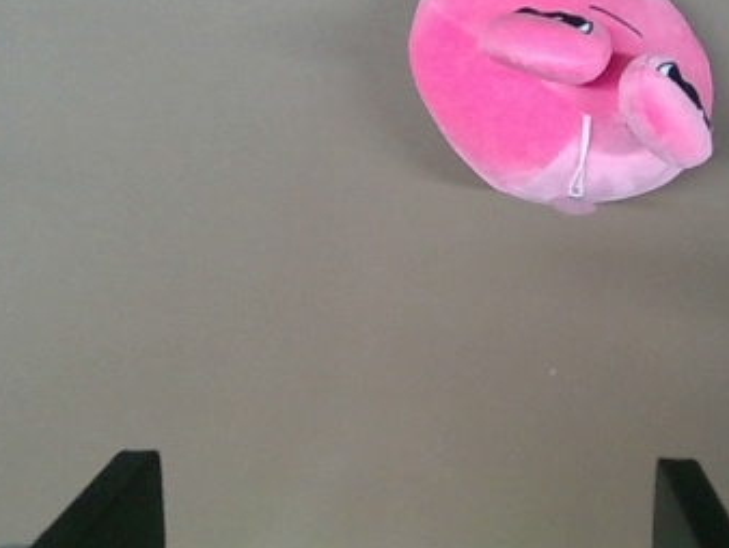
Prompt: Order the spot at pixel <594, 9> and the spot at pixel <574, 512> by distance to the camera: which is closest? Tell me briefly.
Response: Should be the spot at pixel <594, 9>.

Prompt: Between the spot at pixel <93, 231> and the spot at pixel <574, 512>, what's the distance? Tell me briefly.
Response: The distance is about 42 centimeters.

Prompt: Say the depth of the spot at pixel <93, 231>. Tell me briefly.
Response: The spot at pixel <93, 231> sits about 64 centimeters away.

Prompt: Along the viewing direction, how far away is the spot at pixel <262, 171>? Tell me briefly.
Response: Looks like 60 centimeters.

Prompt: Pick the farther one: the spot at pixel <22, 525> or the spot at pixel <382, 139>. Tell me briefly.
Response: The spot at pixel <22, 525> sits farther back.

